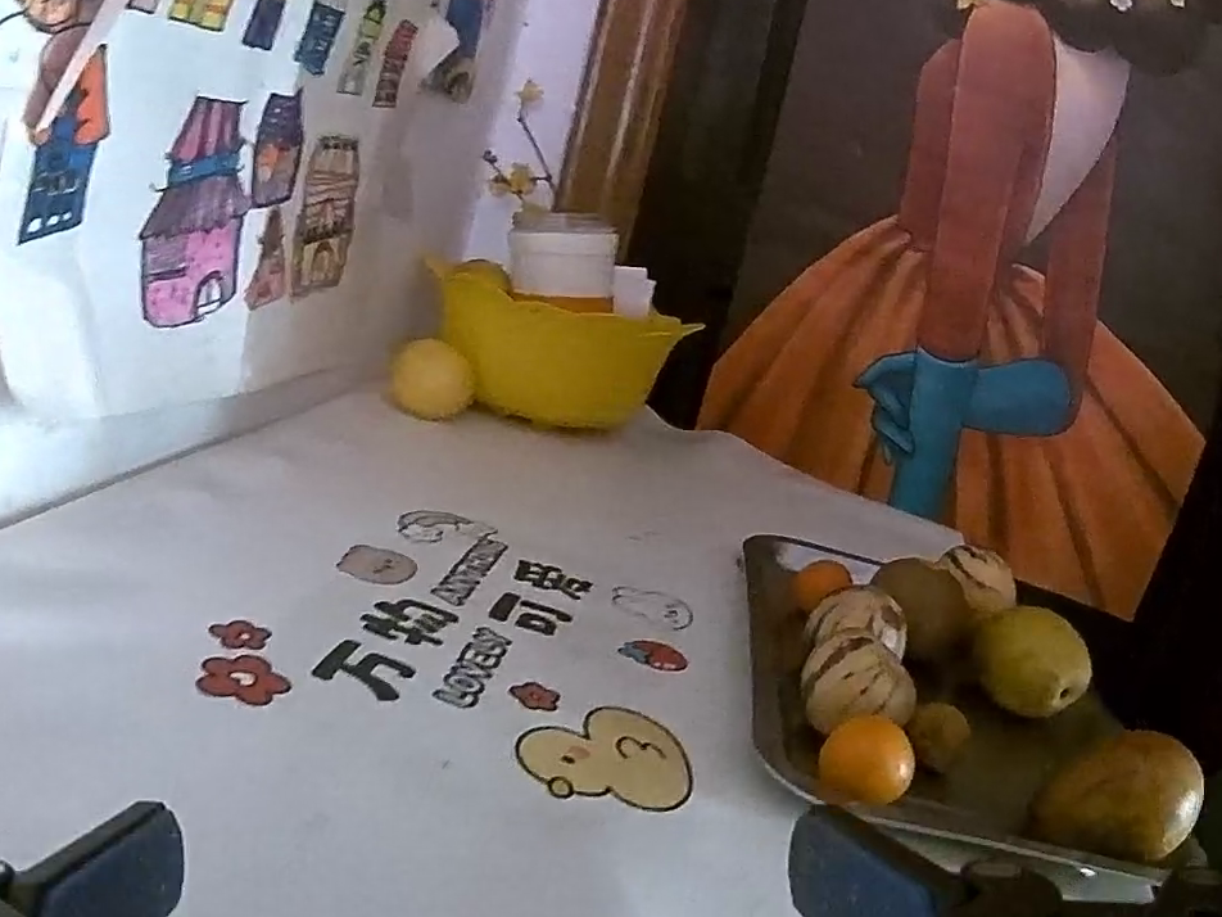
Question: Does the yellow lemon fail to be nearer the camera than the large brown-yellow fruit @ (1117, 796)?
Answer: Yes.

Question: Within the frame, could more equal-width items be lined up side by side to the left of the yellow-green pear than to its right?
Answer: Yes.

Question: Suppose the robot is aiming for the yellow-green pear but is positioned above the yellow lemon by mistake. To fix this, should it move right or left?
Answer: Right.

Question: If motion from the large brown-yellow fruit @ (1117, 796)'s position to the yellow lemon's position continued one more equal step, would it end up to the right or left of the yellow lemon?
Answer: Left.

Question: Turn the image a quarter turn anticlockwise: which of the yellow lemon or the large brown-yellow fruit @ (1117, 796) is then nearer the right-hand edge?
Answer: The large brown-yellow fruit.

